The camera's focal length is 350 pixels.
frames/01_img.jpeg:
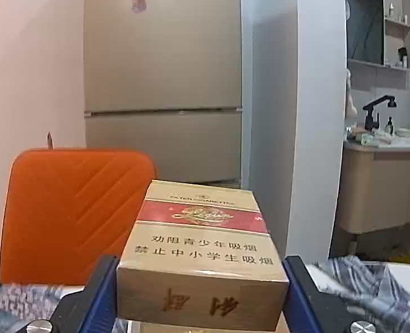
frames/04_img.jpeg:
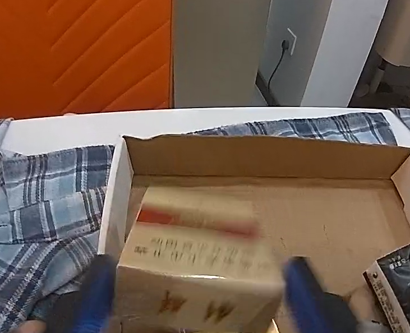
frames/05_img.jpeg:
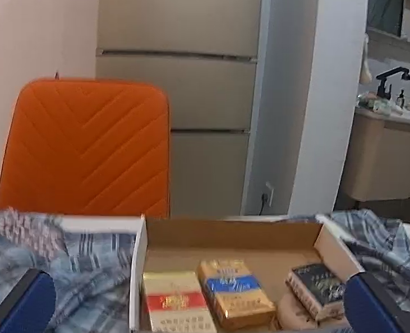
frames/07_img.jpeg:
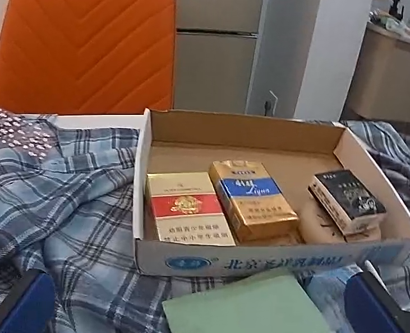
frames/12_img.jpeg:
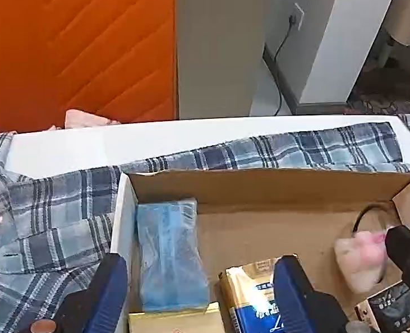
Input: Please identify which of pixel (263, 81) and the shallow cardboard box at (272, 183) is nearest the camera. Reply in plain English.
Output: The shallow cardboard box at (272, 183) is closer to the camera.
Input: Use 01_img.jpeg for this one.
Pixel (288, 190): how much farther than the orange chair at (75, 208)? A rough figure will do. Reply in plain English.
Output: Depth difference is 70 cm.
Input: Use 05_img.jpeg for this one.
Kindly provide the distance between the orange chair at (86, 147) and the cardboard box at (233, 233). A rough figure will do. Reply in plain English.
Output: 38 cm
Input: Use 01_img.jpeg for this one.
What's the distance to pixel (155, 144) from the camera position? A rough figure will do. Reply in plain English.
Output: It's roughly 109 cm from the lens.
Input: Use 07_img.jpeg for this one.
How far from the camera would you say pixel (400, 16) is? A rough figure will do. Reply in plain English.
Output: About 154 cm from the camera.
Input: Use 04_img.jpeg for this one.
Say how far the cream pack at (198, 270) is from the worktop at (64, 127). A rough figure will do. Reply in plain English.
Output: The distance is about 24 cm.
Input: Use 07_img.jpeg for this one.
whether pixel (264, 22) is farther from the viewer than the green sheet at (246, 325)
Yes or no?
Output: yes
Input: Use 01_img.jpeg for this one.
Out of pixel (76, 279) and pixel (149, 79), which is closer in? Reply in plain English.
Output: Pixel (76, 279) is closer.
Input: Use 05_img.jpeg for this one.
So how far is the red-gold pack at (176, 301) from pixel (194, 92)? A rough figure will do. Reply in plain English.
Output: About 85 cm apart.
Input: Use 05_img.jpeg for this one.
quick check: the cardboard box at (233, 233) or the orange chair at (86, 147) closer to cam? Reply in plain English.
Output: Pretty sure it's the cardboard box.
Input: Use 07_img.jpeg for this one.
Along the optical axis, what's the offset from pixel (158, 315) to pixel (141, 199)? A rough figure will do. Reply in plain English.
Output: About 5 cm.
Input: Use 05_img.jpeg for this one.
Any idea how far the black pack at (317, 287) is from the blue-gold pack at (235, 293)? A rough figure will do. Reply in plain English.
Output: Roughly 8 cm in a straight line.
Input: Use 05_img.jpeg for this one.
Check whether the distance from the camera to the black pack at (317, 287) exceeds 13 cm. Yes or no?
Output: yes
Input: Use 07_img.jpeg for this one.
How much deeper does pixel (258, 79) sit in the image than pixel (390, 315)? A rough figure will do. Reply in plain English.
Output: Looks like 157 cm.
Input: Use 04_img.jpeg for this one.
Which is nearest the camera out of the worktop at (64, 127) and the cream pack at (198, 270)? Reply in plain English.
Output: I'd say the cream pack.
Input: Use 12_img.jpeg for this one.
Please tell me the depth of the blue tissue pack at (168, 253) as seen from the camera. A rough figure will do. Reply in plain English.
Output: The blue tissue pack at (168, 253) sits about 20 cm away.
